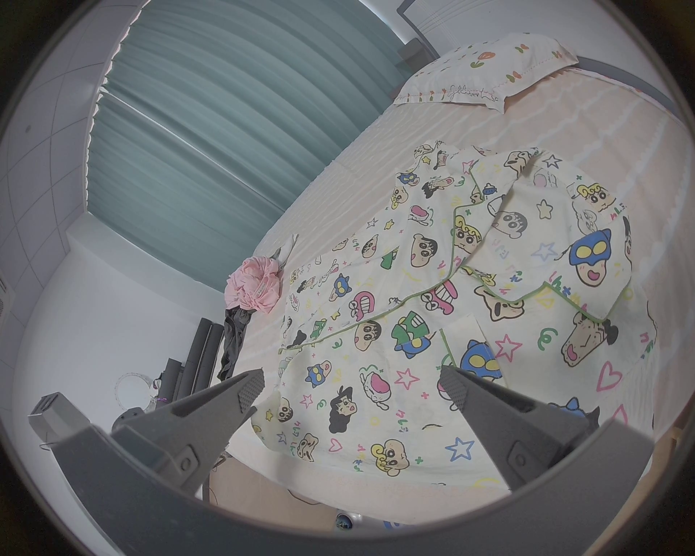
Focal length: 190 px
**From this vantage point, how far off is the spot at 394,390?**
Roughly 18.7 centimetres.

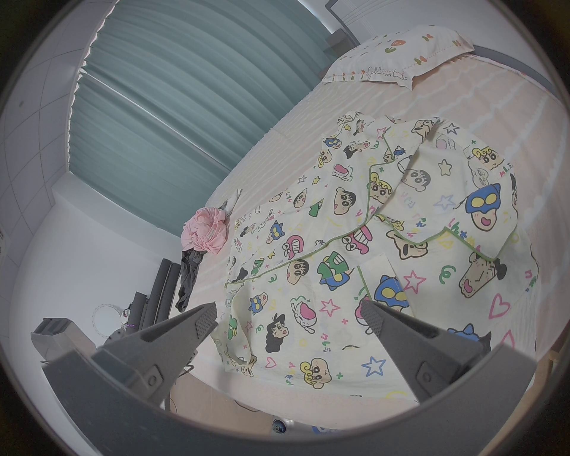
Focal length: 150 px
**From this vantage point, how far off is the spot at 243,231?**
Roughly 45.0 centimetres.

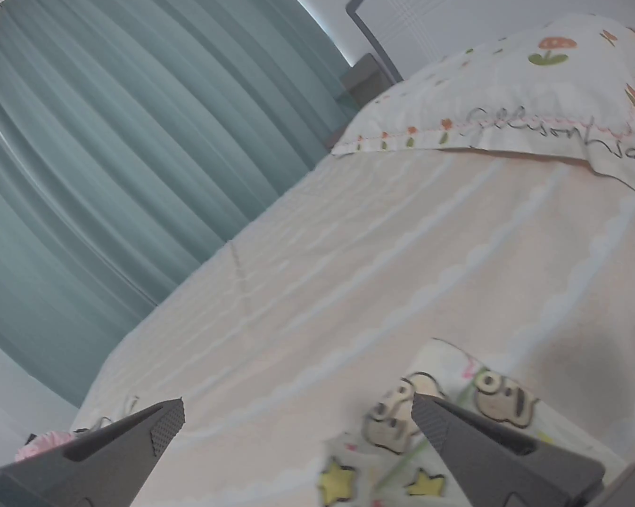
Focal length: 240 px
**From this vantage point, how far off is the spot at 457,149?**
Roughly 31.2 centimetres.

